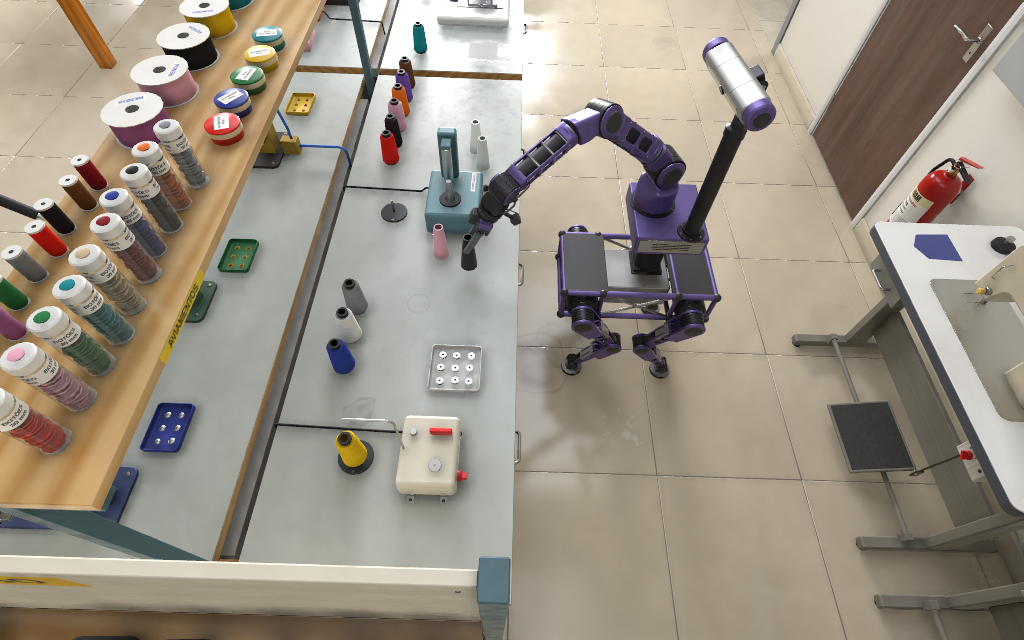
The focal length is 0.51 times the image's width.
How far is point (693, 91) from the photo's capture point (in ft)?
12.295

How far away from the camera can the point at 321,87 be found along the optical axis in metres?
2.222

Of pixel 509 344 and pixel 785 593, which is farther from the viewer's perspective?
pixel 785 593

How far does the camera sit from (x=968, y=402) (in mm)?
1582

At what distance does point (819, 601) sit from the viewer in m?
1.959

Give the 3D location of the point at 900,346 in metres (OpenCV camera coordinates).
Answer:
(1.664, 0.113, 2.279)

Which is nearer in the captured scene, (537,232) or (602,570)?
(602,570)

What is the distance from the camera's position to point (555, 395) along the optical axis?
7.866ft

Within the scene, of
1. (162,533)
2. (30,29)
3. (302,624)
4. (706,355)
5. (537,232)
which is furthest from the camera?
(30,29)

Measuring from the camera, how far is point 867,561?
80.33 inches

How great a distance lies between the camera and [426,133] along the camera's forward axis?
81.60 inches

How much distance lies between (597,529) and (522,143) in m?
2.349

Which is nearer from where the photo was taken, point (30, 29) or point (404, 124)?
point (404, 124)

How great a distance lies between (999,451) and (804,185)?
213.7 centimetres

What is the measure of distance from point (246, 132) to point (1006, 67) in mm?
2638

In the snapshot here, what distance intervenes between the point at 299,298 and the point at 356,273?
0.654 feet

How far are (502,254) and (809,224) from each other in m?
2.197

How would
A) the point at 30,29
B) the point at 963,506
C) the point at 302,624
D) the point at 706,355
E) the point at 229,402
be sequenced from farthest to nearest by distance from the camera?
1. the point at 30,29
2. the point at 706,355
3. the point at 963,506
4. the point at 229,402
5. the point at 302,624

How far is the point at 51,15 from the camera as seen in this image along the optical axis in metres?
4.076

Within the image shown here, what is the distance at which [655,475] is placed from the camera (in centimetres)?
220.7

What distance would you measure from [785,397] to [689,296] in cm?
81.6

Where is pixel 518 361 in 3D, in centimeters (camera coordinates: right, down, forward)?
(3.0, 19.4, 249.1)

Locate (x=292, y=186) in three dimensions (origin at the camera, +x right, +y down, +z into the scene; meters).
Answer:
(-0.779, -0.474, 1.888)
